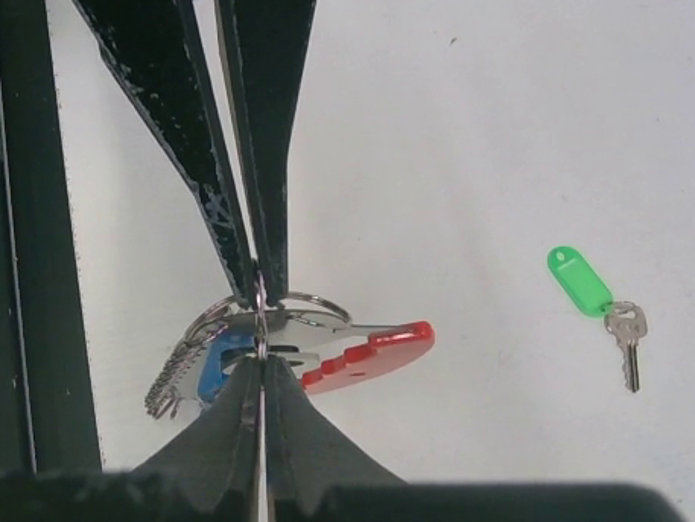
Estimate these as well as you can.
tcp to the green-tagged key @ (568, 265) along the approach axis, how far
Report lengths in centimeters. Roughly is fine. It's 16 cm.
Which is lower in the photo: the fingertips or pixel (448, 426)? Pixel (448, 426) is lower in the photo.
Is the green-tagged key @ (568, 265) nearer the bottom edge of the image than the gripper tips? No.
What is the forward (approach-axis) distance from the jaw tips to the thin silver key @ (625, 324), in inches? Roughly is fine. Still 5 in.
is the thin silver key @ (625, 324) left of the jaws no
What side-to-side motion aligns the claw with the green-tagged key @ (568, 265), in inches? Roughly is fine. 7 in right.
